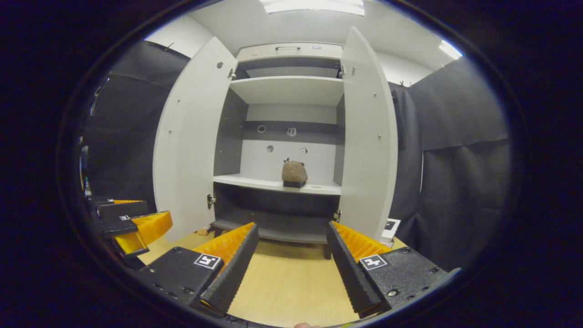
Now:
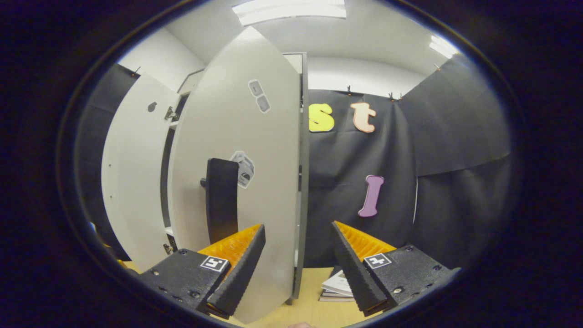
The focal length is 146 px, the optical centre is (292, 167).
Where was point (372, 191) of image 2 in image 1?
hidden
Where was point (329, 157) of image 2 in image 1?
hidden
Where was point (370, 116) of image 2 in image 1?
hidden
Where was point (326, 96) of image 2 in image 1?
hidden
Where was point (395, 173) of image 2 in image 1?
[404, 148]
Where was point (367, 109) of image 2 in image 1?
hidden
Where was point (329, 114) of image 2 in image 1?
hidden
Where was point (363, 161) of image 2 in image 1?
hidden
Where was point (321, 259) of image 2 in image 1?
hidden
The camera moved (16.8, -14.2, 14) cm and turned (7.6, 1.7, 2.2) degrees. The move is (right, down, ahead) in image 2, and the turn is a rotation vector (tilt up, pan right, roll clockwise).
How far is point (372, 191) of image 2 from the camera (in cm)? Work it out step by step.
Match in image 1: hidden, so can't triangulate
Estimated depth ≈ 76.3 cm
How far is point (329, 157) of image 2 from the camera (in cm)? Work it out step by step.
Match in image 1: hidden, so can't triangulate
Estimated depth ≈ 81.8 cm
